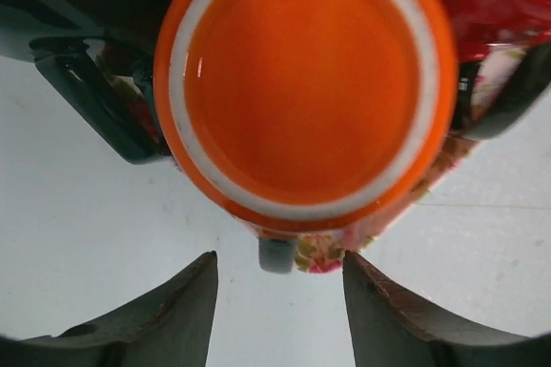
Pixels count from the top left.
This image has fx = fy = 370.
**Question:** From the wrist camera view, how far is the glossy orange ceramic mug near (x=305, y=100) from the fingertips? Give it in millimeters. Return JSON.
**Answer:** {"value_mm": 75}

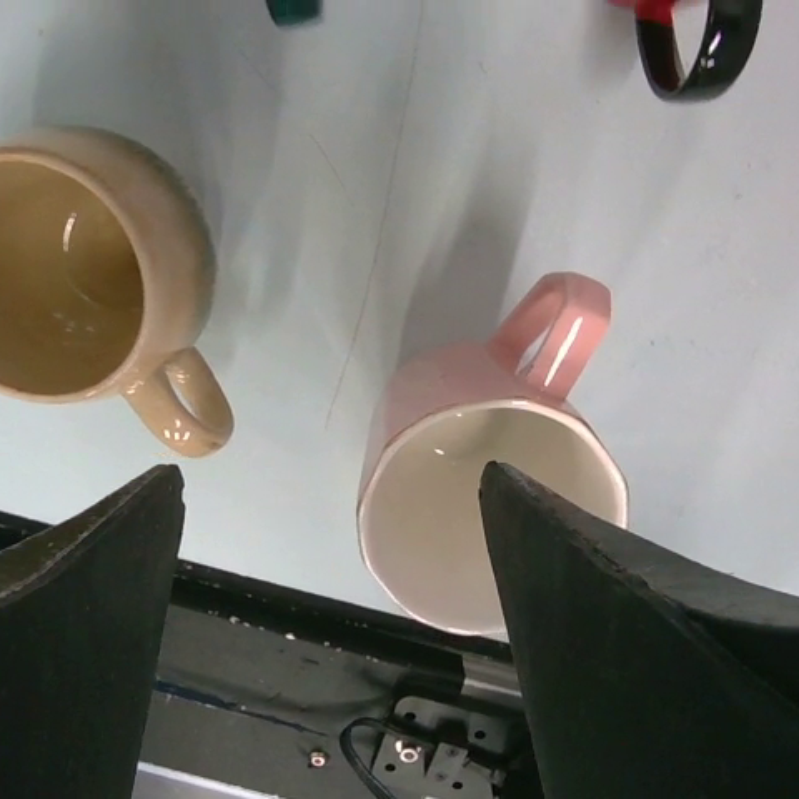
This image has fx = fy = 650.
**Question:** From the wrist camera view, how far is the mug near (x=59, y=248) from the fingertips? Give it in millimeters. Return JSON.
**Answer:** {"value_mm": 197}

